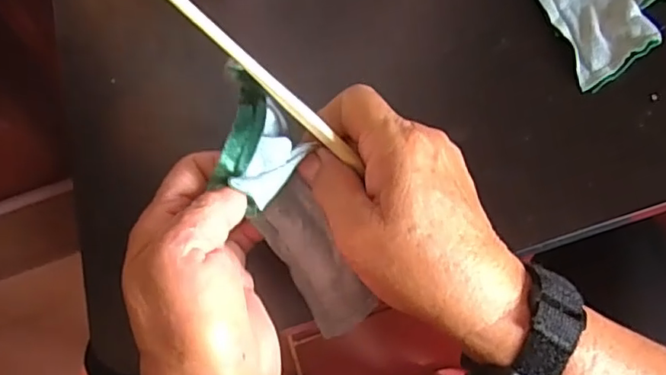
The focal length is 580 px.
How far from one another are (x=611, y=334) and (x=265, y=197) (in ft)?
0.55

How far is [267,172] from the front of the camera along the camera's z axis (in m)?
0.26

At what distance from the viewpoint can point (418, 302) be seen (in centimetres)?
25.0

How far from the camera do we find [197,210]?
24.3 cm

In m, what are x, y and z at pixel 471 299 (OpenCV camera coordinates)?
(0.059, 0.048, 0.246)

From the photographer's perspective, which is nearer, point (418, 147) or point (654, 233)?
point (418, 147)

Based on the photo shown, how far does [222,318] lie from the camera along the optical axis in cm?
22.4

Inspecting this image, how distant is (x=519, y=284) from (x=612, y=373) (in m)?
0.05

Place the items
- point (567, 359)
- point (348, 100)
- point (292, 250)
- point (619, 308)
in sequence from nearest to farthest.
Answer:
point (567, 359)
point (348, 100)
point (292, 250)
point (619, 308)

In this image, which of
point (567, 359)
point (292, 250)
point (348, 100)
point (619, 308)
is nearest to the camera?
point (567, 359)

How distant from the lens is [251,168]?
259 mm

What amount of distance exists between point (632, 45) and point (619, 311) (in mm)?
250

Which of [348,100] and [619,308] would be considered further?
[619,308]

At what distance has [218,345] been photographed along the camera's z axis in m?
0.22

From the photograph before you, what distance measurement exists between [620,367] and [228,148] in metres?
0.20

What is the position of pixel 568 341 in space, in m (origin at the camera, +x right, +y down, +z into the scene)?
(0.099, 0.065, 0.242)

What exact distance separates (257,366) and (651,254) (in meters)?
0.43

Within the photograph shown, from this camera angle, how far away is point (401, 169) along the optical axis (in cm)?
25.0

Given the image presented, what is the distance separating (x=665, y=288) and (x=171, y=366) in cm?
47.2

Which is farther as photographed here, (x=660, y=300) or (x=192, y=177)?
(x=660, y=300)

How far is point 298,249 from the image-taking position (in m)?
0.30

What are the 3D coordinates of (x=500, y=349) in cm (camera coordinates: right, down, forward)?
(7.2, 7.0, 24.7)

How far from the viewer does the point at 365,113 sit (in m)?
0.27
